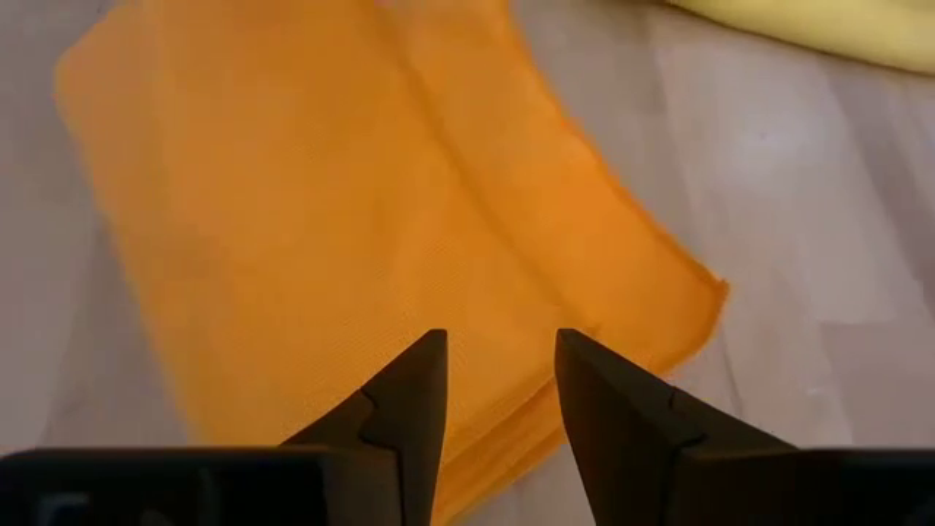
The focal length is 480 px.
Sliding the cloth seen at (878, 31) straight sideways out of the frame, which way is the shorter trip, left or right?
Right.
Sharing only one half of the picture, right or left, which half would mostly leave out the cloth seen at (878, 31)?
Left.
